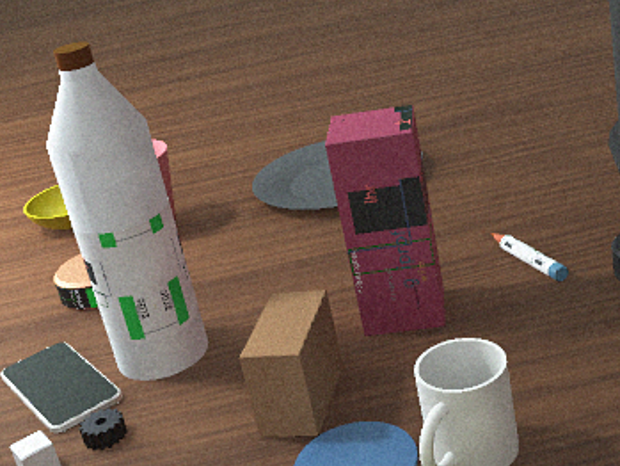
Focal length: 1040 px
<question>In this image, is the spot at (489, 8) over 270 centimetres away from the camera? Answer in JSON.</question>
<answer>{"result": false}</answer>
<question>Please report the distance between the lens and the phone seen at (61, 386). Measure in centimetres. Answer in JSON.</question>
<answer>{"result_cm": 100.2}</answer>
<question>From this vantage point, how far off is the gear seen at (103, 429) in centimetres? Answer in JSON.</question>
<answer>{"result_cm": 90.9}</answer>
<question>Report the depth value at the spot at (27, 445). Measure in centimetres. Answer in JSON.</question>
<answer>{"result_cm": 89.3}</answer>
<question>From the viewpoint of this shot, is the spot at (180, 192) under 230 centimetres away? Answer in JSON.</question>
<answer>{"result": true}</answer>
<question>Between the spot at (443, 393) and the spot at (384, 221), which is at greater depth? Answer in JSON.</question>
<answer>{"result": "spot at (384, 221)"}</answer>
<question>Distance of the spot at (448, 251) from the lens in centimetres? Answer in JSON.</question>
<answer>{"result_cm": 110.1}</answer>
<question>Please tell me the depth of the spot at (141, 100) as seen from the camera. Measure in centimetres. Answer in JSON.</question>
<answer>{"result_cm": 180.4}</answer>
